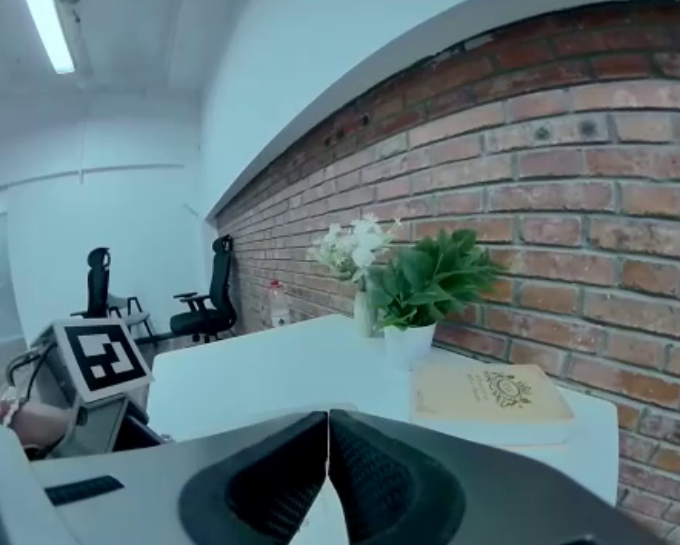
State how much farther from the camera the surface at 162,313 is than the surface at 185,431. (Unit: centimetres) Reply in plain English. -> Around 202.1 centimetres deeper.
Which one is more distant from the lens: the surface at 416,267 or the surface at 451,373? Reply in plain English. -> It's the surface at 416,267.
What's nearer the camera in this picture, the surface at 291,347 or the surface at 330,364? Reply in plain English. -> Pretty sure it's the surface at 330,364.
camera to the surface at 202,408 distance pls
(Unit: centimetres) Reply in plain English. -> 31.1 centimetres.
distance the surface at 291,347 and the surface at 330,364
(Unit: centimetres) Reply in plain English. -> About 13.6 centimetres.
